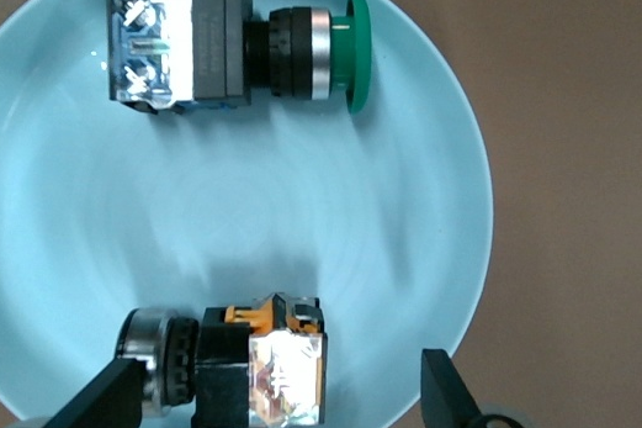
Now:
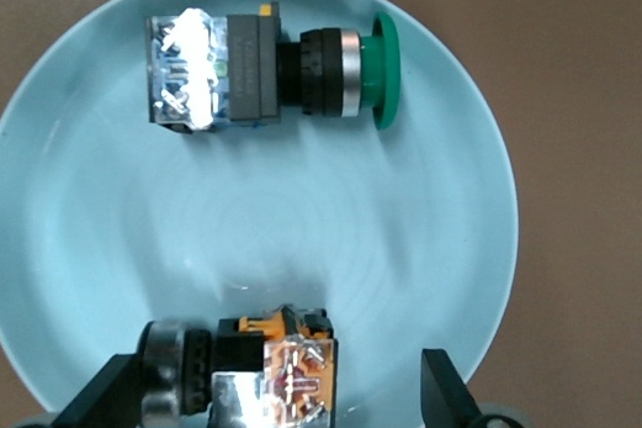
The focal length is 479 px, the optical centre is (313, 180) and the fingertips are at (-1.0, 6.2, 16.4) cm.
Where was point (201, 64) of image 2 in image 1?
[165, 40]
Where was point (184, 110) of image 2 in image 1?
[146, 88]
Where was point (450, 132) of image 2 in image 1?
[425, 119]
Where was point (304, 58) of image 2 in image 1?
[273, 37]
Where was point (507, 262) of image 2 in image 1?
[481, 252]
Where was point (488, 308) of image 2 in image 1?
[464, 297]
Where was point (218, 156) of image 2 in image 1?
[186, 137]
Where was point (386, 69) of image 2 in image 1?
[356, 51]
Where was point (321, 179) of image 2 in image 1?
[292, 164]
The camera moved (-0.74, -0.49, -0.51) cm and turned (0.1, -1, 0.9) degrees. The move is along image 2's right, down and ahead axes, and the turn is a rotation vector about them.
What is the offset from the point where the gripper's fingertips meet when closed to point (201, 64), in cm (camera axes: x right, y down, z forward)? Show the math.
In image 1: (165, 40)
Lens distortion: small
Corrected for the turn = (165, 40) rotated by (-0.1, 1, -0.9) degrees = (172, 44)
Parallax in x = 172 - 201 = -29 px
Pixels from centre = 172 - 313 = -141 px
Depth = (focal length · move right - pixels from centre · move ahead) / parallax = (479 · (-0.74) - (-141) · (-0.51)) / (-29) = (-354.46 - 71.91) / (-29) = -426.37 / (-29) = 14.7 cm
Right of the camera = (x - centre x) · depth / focal length = (201 - 313) · 14.7 / 479 = -3.4 cm
Down from the camera = (y - centre y) · depth / focal length = (64 - 180) · 14.7 / 479 = -3.6 cm
From the fingertips = (right, down, depth) - fingertips = (-3.4, -3.6, 14.7) - (-1.0, 6.2, 16.4) = (-2.4, -9.8, -1.7) cm
Would the fingertips close on that exact spot? no
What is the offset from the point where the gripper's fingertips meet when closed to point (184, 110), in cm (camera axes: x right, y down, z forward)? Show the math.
In image 1: (146, 88)
Lens distortion: small
Corrected for the turn = (146, 88) rotated by (-0.1, 1, -0.9) degrees = (154, 92)
Parallax in x = 154 - 184 = -30 px
Pixels from centre = 154 - 313 = -159 px
Depth = (focal length · move right - pixels from centre · move ahead) / parallax = (479 · (-0.74) - (-159) · (-0.51)) / (-30) = (-354.46 - 81.09) / (-30) = -435.55 / (-30) = 14.5 cm
Right of the camera = (x - centre x) · depth / focal length = (184 - 313) · 14.5 / 479 = -3.9 cm
Down from the camera = (y - centre y) · depth / focal length = (110 - 180) · 14.5 / 479 = -2.1 cm
From the fingertips = (right, down, depth) - fingertips = (-3.9, -2.1, 14.5) - (-1.0, 6.2, 16.4) = (-2.9, -8.3, -1.9) cm
Would the fingertips close on that exact spot? no
